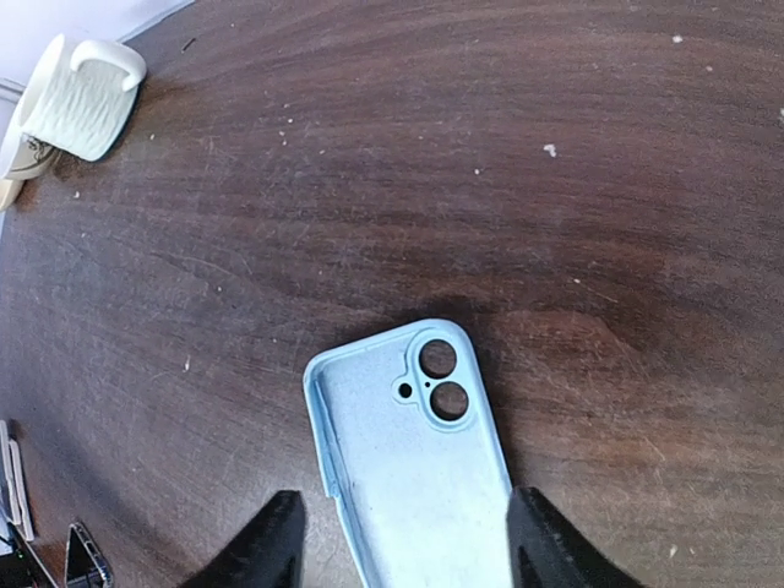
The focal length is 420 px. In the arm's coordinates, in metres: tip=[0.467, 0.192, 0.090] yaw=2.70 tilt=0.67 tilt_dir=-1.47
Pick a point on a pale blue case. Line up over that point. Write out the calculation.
Pale blue case: pixel (418, 483)
Where the gripper would land: (469, 454)
Gap right in the picture ≈ -0.021 m
Gap up in the picture ≈ -0.013 m
Picture right, in the arm's axes = (cos(yaw), sin(yaw)) = (cos(2.70), sin(2.70)) = (-0.904, 0.427)
Picture up, in the arm's axes = (-sin(yaw), cos(yaw)) = (-0.427, -0.904)
Move = gap right × picture right + gap up × picture up = -0.021 × (-0.904, 0.427) + (-0.013) × (-0.427, -0.904) = (0.025, 0.003) m
New position = tip + move = (0.467, 0.192) + (0.025, 0.003) = (0.492, 0.195) m
Distance to move = √(0.025² + 0.003²) = 0.025 m
Lined up to begin with (within 0.02 m)? 0.025 ≥ 0.02, so no
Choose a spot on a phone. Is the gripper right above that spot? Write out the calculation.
Phone: pixel (88, 570)
Where the gripper would land: (469, 454)
Gap right in the picture ≈ -0.367 m
Gap up in the picture ≈ -0.187 m
Picture right, in the arm's axes = (cos(yaw), sin(yaw)) = (cos(2.70), sin(2.70)) = (-0.904, 0.427)
Picture up, in the arm's axes = (-sin(yaw), cos(yaw)) = (-0.427, -0.904)
Move = gap right × picture right + gap up × picture up = -0.367 × (-0.904, 0.427) + (-0.187) × (-0.427, -0.904) = (0.412, 0.012) m
New position = tip + move = (0.467, 0.192) + (0.412, 0.012) = (0.879, 0.204) m
Distance to move = √(0.412² + 0.012²) = 0.412 m
Lined up (within 0.02 m)? 0.412 ≥ 0.02, so no
